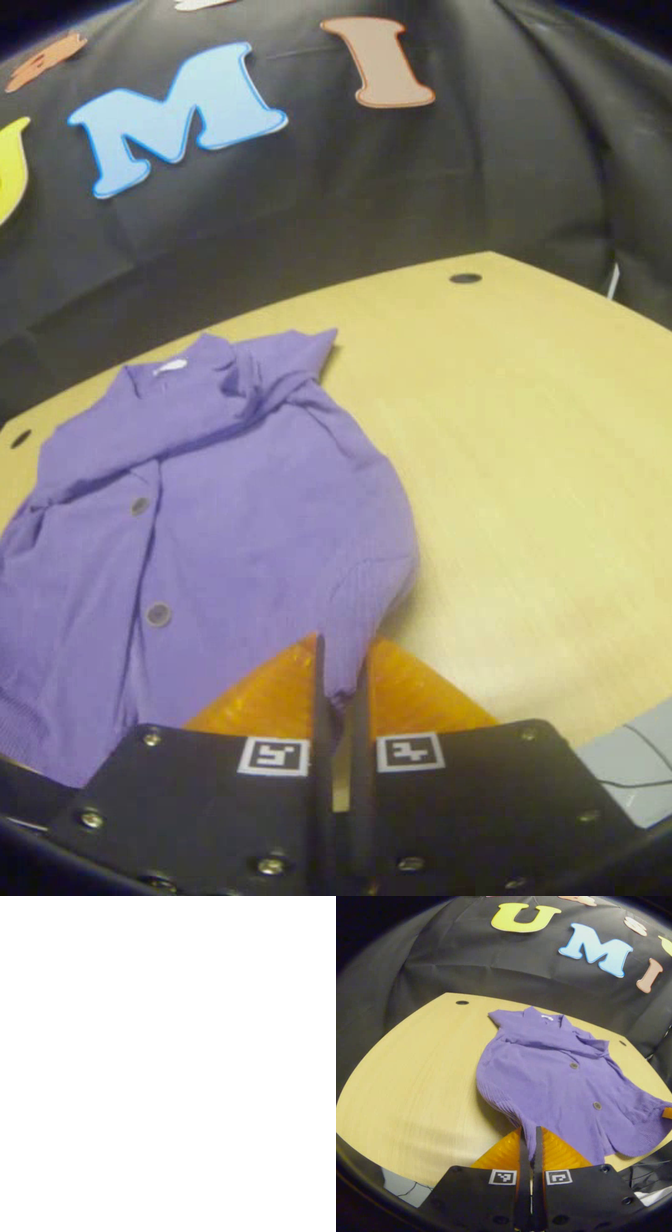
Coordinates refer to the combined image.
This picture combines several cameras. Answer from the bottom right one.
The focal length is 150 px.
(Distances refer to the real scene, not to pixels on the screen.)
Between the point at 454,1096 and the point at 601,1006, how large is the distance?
0.899 m

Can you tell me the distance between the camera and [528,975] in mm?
647

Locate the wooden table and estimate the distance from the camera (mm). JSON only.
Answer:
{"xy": [419, 1083], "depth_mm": 267}

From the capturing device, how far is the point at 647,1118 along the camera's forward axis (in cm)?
23.1

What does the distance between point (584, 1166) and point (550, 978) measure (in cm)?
84.1

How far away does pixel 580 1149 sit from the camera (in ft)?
0.662

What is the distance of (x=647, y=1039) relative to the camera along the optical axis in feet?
2.202

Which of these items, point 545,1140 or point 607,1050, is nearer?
point 545,1140

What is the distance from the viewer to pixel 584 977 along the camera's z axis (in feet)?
1.931

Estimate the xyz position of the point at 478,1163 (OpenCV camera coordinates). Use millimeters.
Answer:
(-22, 79, 83)

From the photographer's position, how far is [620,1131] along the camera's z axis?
0.745 feet

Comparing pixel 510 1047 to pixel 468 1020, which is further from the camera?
pixel 468 1020

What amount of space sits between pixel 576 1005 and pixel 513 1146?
85.8 cm

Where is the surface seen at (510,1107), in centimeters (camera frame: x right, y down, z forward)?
(0.6, 6.0, 17.7)

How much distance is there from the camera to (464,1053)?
1.171 feet

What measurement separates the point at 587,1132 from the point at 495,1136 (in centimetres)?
18.0

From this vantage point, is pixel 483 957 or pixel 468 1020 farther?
pixel 483 957

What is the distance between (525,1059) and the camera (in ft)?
1.202
